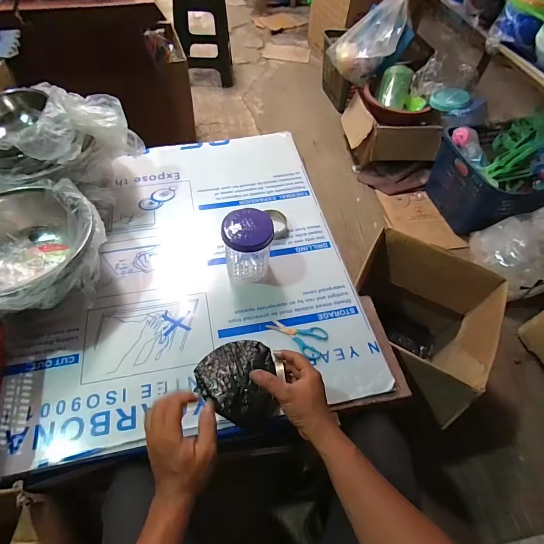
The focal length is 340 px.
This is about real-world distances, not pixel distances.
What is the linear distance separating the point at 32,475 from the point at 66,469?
46mm

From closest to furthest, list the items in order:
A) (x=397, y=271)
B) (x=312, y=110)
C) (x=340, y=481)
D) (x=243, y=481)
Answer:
(x=340, y=481) → (x=243, y=481) → (x=397, y=271) → (x=312, y=110)

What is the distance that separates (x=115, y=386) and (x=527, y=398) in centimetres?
121.9

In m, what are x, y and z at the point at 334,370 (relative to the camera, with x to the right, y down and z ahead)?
(0.120, 0.191, 0.654)

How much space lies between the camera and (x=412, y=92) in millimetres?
1530

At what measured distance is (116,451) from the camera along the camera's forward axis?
0.551m

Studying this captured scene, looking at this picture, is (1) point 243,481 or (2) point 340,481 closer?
(2) point 340,481

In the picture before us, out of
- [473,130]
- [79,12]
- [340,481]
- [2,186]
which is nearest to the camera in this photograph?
[340,481]

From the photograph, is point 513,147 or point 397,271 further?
point 513,147

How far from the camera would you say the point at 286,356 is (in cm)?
51.5

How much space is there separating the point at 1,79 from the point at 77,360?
1510 millimetres

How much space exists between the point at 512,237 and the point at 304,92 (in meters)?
1.375

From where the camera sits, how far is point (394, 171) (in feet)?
5.313

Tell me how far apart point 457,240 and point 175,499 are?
4.731ft

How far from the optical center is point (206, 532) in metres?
0.833

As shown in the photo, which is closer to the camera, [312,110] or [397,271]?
[397,271]

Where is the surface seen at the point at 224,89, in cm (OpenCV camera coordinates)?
(-27.8, -106.1, 195.1)

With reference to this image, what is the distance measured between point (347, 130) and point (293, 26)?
4.126ft

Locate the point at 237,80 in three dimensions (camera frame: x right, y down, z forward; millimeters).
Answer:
(-212, -1179, 2065)

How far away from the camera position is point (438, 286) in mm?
997

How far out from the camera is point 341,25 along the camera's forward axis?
1.862 meters

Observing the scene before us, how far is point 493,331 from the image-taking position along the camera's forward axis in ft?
2.736

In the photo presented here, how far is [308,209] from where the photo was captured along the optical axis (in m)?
0.883
